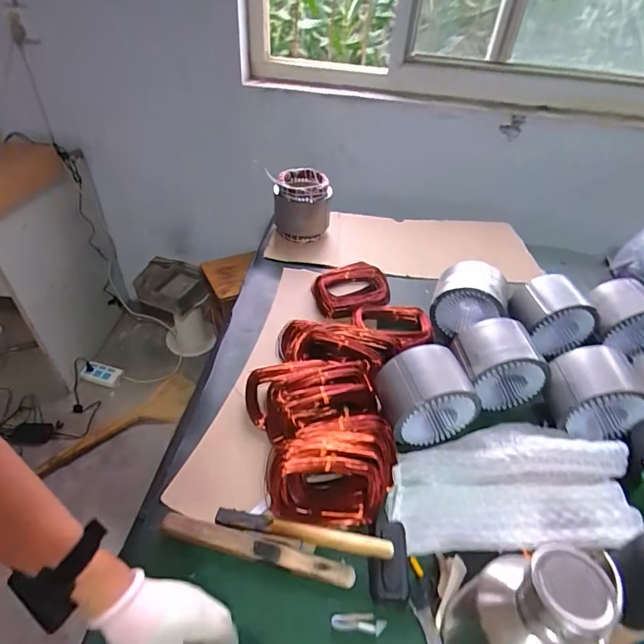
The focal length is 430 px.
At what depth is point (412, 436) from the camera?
746 millimetres

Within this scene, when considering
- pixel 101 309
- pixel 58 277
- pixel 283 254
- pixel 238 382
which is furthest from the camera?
pixel 101 309

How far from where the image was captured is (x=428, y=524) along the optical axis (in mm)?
665

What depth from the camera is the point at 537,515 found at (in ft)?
2.115

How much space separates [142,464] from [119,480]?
3.62 inches

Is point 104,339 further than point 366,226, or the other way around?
point 104,339

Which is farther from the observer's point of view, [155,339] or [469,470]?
[155,339]

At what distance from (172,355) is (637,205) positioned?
2.017m

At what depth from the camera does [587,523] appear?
0.621m

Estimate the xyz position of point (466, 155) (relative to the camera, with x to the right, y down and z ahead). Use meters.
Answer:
(0.507, -0.583, 1.515)

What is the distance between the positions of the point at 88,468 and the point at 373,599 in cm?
127.1

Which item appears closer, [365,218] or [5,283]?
[365,218]

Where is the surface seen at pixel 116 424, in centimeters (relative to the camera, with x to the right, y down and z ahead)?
(-77.0, 38.4, 162.1)

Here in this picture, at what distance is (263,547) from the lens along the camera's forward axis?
61.6 cm

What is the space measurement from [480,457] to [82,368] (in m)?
1.615

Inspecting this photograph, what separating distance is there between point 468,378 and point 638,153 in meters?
1.335

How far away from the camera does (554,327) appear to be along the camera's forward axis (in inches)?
36.39

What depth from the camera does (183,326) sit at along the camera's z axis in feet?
6.375

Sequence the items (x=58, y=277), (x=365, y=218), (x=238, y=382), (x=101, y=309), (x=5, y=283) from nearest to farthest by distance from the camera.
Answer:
1. (x=238, y=382)
2. (x=365, y=218)
3. (x=5, y=283)
4. (x=58, y=277)
5. (x=101, y=309)

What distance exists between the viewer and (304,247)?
1218 mm

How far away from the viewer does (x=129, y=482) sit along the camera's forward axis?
5.082 ft

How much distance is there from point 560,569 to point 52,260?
180.0 cm

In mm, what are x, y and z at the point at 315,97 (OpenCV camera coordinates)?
(-23, -743, 1430)
